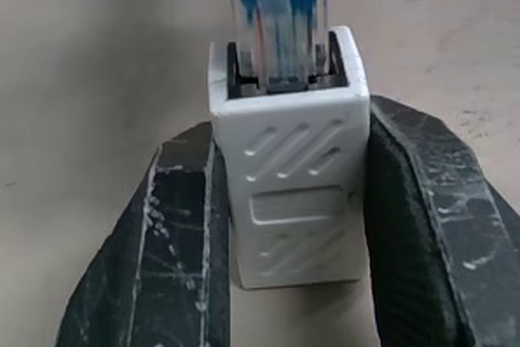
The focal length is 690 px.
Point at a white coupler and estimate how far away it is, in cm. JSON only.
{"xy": [290, 166], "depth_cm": 8.7}
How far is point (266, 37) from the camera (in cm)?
8.3
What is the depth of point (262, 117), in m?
0.084
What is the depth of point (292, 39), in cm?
8.3
